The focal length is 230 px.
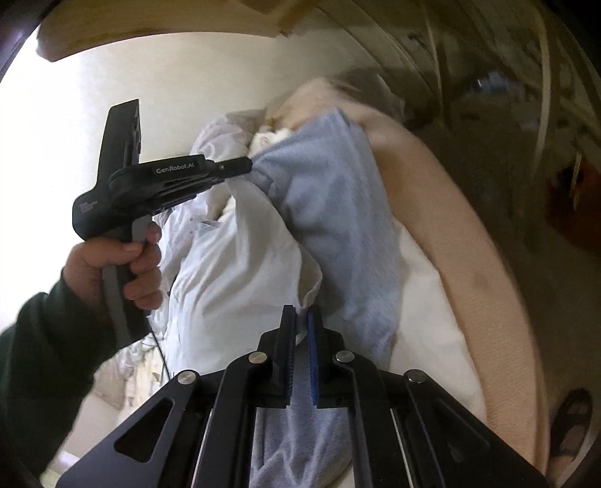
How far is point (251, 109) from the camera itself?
75.6cm

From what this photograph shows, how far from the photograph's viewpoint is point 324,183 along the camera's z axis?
0.15m

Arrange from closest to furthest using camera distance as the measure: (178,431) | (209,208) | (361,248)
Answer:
(178,431) → (361,248) → (209,208)

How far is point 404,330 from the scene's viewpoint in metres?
0.10

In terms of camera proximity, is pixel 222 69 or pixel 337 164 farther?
pixel 222 69

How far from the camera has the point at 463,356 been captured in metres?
0.08

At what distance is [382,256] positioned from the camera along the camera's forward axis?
0.394 ft

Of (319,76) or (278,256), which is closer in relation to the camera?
(278,256)

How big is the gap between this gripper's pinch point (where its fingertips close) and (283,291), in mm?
18

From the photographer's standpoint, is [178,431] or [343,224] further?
[343,224]

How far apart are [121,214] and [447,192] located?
24.2cm

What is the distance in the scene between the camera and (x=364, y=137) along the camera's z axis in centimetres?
15.3

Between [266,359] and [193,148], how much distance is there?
0.70 metres

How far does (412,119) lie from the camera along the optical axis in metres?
0.75

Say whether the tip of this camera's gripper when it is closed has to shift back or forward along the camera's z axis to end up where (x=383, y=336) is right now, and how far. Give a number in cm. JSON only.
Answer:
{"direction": "back", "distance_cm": 2.6}

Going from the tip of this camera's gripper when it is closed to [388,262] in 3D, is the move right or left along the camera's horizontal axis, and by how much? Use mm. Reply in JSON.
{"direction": "right", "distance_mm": 45}

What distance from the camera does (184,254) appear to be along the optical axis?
19.89 inches

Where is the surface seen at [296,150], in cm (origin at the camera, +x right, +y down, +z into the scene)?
(-0.4, -8.3, 18.1)

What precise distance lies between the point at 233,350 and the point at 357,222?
120mm

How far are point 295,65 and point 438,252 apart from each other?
2.705 feet

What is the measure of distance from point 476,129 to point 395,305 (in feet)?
2.68

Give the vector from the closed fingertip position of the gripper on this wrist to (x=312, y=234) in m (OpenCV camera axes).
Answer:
(0.007, -0.047, 0.026)

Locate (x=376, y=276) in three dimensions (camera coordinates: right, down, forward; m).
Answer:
(0.040, 0.014, 0.118)

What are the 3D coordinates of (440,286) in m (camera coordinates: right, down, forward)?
(0.074, 0.019, 0.106)

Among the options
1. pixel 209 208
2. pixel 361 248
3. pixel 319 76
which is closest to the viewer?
pixel 361 248

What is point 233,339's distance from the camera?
15.1 centimetres

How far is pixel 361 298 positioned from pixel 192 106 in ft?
3.21
